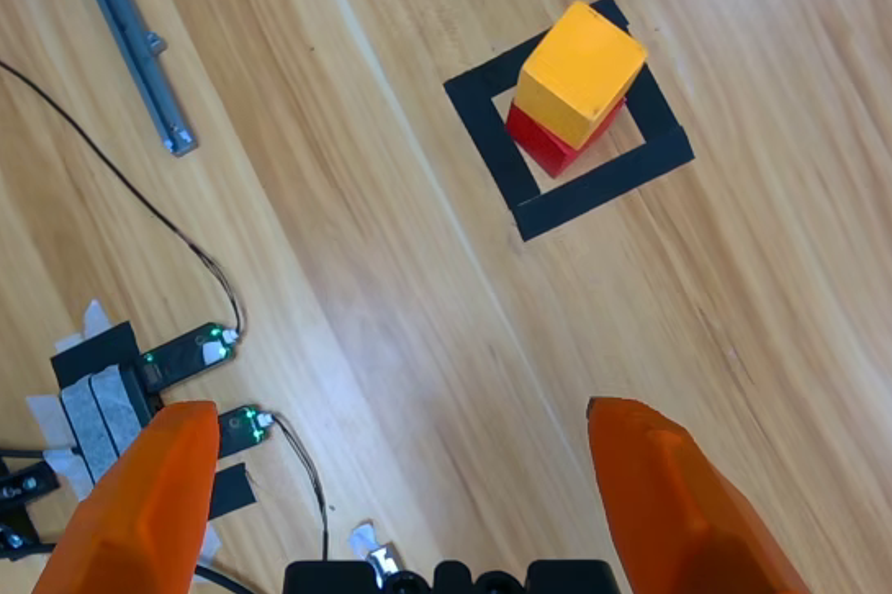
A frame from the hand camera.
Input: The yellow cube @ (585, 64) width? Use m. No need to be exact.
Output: 0.04 m.
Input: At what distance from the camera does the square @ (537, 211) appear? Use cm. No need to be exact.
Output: 36 cm.
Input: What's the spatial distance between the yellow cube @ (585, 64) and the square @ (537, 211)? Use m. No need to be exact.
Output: 0.09 m.
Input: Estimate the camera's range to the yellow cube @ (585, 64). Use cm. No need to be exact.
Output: 28 cm.
